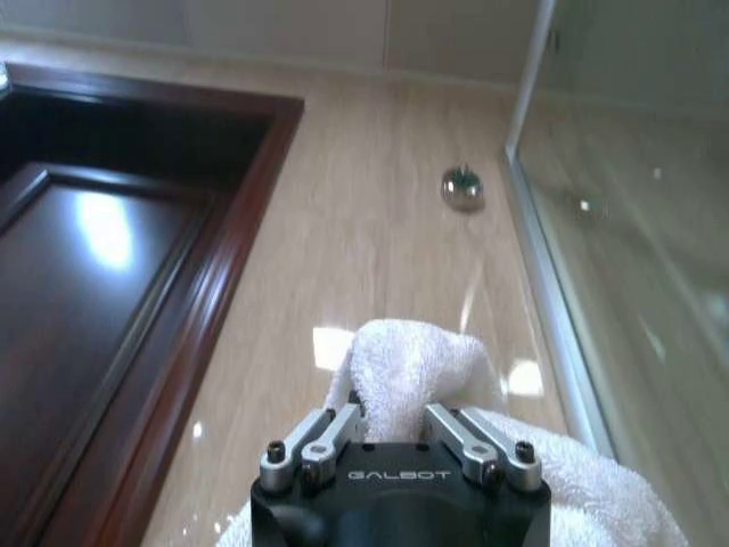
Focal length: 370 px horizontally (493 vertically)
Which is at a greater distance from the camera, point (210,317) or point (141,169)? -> Point (141,169).
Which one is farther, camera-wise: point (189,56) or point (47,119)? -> Point (189,56).
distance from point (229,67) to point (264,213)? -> Approximately 0.628m.
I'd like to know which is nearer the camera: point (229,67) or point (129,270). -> Point (129,270).
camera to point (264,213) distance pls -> Approximately 0.739m.
